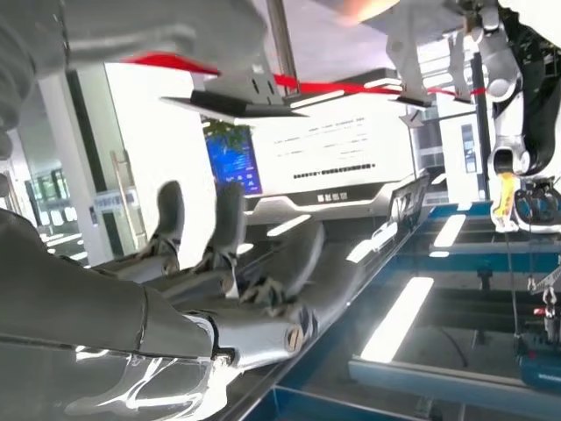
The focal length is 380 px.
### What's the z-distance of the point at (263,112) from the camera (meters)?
1.28 m

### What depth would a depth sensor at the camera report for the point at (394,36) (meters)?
3.15 m

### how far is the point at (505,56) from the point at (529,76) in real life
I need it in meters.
0.13 m

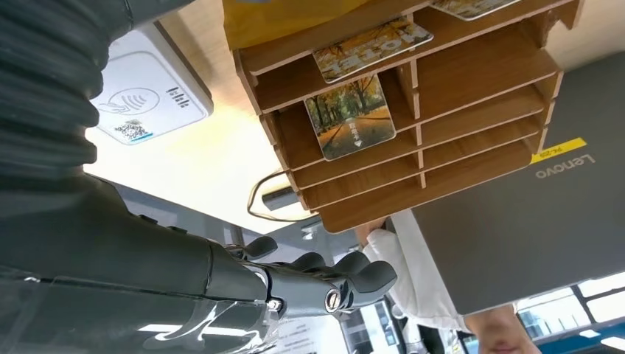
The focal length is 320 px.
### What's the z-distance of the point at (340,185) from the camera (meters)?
0.27 m

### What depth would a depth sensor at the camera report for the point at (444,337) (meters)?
1.75 m

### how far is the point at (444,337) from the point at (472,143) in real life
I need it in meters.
1.84 m

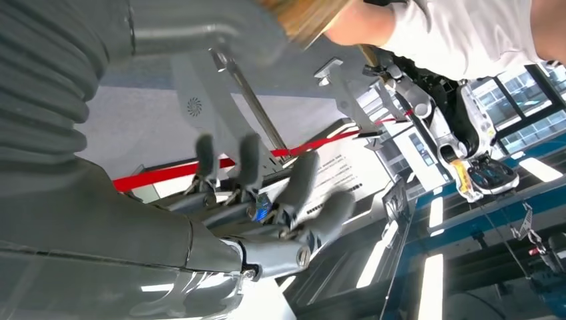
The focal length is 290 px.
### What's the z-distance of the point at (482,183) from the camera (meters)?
1.59 m

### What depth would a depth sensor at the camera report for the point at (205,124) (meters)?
1.41 m

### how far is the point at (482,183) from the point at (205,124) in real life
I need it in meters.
1.53 m

